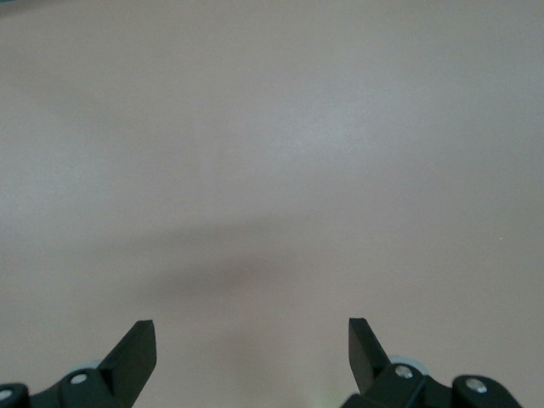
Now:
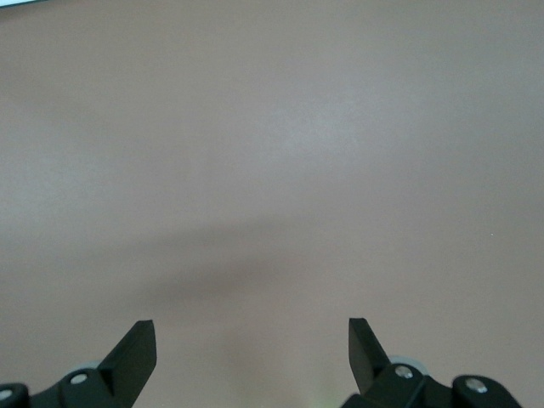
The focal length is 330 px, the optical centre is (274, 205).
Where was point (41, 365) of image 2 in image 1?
[45, 357]
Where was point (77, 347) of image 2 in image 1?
[81, 341]
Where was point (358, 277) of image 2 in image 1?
[365, 278]
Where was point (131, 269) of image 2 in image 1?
[137, 265]
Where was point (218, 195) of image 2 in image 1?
[227, 193]
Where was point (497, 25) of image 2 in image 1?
[513, 28]
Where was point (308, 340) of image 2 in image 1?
[313, 340]
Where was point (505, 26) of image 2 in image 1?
[520, 29]
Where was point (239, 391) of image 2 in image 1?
[242, 389]
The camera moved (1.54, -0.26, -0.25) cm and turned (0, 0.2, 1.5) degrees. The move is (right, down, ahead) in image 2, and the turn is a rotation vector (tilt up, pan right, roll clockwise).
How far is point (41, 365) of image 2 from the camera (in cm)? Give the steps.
Same point in image 1: (45, 357)
Lens distortion: small
With the camera's turn undone = (45, 357) rotated by (0, -0.2, -1.5) degrees = (47, 363)
Disparity in x = 47 - 41 = 6 px, too small to triangulate
Depth by eye: about 70.3 cm
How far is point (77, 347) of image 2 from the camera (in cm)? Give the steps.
Same point in image 1: (81, 341)
Lens distortion: small
With the camera's turn undone = (81, 341) rotated by (0, -0.2, -1.5) degrees = (83, 346)
Disparity in x = 83 - 77 = 6 px, too small to triangulate
Depth by eye: about 69.6 cm
